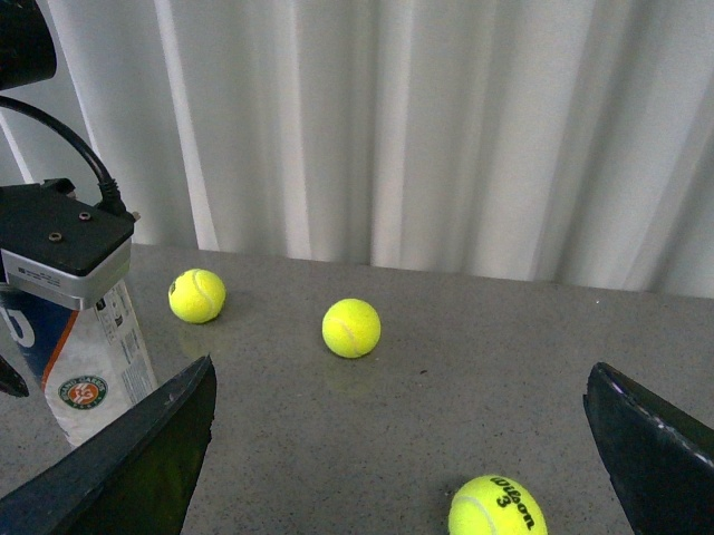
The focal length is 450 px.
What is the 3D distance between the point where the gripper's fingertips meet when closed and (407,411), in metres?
0.375

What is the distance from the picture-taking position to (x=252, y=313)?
0.591m

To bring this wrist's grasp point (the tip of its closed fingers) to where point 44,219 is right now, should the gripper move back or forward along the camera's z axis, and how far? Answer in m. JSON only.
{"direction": "forward", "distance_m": 0.134}

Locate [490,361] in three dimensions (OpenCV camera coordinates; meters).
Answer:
(0.155, 0.104, 0.519)

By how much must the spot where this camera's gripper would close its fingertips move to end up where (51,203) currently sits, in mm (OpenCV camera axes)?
(-178, -61, 145)

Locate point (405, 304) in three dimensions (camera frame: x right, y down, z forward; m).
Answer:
(0.067, 0.044, 0.618)

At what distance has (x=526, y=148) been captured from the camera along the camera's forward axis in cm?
58.4

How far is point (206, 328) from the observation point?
0.562m

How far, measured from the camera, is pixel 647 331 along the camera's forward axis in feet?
1.893

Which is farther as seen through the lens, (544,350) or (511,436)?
(544,350)

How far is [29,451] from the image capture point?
1.326ft

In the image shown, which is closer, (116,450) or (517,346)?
(116,450)

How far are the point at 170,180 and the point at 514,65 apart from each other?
534 millimetres

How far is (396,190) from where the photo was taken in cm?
63.4

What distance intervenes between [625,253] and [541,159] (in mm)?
197

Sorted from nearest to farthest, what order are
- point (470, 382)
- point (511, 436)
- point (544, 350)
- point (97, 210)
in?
point (97, 210) < point (511, 436) < point (470, 382) < point (544, 350)

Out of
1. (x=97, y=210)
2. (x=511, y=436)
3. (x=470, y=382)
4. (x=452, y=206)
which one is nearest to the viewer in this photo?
(x=97, y=210)

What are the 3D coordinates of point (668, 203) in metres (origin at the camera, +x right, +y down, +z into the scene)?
(0.425, -0.095, 0.601)

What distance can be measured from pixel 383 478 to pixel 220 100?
52.0 centimetres

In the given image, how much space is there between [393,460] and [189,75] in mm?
530

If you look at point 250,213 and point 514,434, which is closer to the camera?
point 514,434

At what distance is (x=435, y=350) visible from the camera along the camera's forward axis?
53.5 centimetres

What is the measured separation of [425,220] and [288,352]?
0.286m

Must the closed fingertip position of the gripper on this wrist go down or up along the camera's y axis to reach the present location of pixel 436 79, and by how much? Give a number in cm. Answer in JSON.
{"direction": "up", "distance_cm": 26.5}

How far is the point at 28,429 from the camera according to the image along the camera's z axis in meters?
0.424

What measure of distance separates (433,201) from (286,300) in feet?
0.837

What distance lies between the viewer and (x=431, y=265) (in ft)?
2.325
